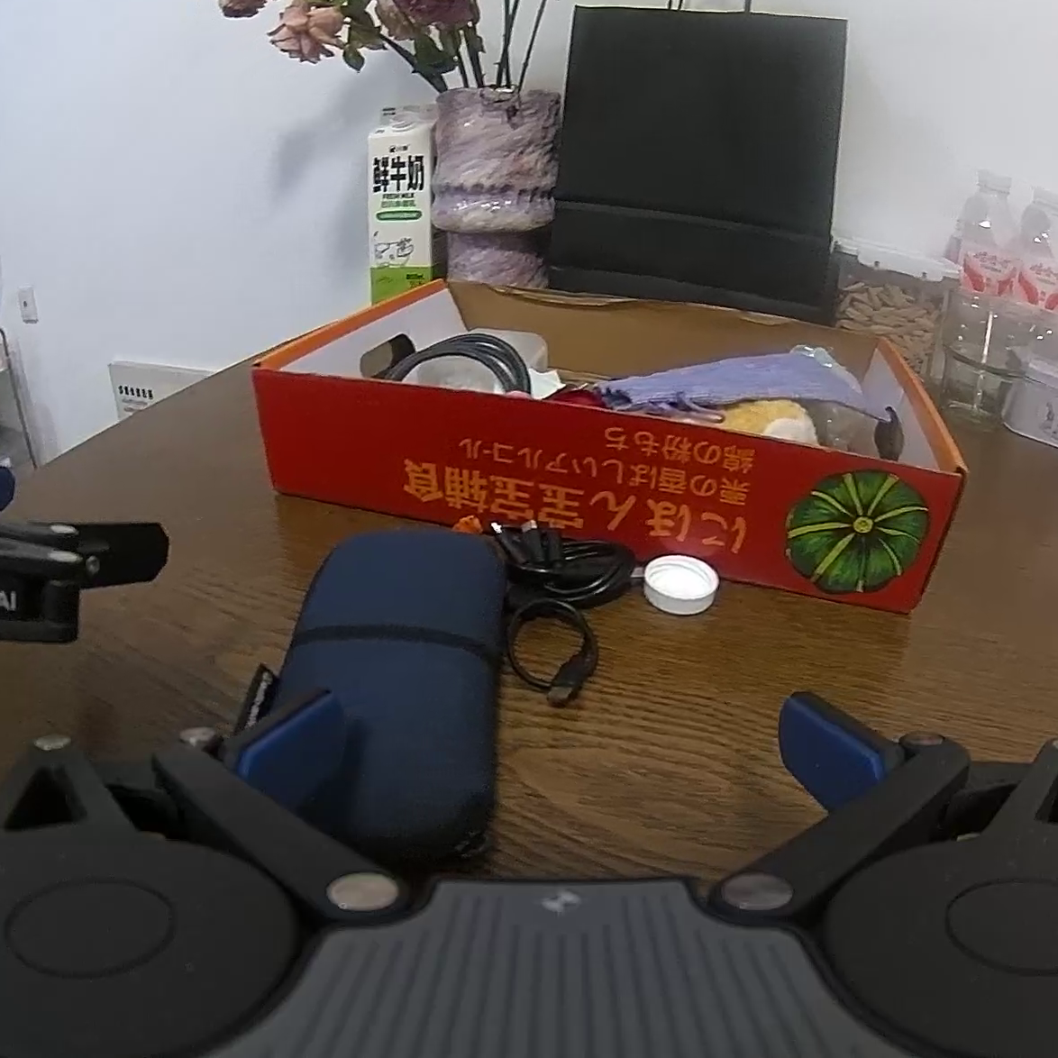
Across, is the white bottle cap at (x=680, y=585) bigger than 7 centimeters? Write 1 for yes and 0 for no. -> 0
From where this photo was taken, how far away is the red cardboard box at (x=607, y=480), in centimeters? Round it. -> About 28 centimeters.
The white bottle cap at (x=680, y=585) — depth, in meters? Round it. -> About 0.27 meters.
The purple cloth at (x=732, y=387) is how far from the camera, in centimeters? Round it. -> About 31 centimeters.
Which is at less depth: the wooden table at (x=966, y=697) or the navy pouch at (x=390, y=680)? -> The navy pouch.
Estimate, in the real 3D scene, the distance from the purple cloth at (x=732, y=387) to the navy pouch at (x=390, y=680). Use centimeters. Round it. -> About 21 centimeters.
